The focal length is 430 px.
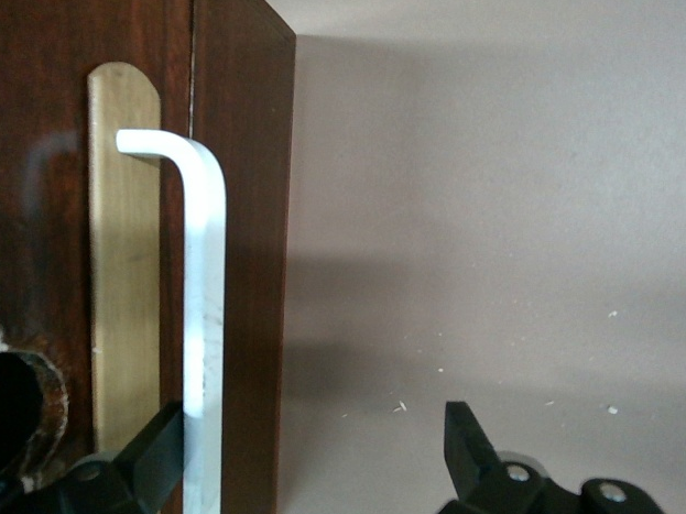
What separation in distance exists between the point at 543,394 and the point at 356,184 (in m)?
0.170

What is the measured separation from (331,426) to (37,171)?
0.236 metres

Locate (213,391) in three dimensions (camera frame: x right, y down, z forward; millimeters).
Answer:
(-42, 44, 138)

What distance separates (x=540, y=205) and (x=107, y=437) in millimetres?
234

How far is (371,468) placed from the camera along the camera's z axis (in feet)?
0.933

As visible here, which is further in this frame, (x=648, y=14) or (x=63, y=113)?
(x=648, y=14)

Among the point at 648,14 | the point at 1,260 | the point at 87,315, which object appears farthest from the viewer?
the point at 648,14

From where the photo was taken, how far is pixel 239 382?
0.235 meters

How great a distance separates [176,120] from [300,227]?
12.8cm

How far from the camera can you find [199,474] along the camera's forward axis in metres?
0.138

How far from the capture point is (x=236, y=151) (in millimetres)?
215

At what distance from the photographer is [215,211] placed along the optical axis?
132 mm

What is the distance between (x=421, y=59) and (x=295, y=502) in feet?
1.015

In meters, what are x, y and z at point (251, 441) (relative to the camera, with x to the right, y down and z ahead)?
(-0.055, 0.112, 0.256)

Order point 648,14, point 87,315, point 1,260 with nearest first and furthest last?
point 1,260, point 87,315, point 648,14

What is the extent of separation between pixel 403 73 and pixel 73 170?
0.644 feet

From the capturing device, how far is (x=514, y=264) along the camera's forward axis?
0.248m

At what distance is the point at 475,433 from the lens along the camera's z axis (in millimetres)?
125

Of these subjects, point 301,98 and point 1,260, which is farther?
point 301,98

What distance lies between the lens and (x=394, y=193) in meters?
0.266

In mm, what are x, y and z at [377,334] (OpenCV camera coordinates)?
(22, 50, 276)

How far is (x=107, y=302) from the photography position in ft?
0.453
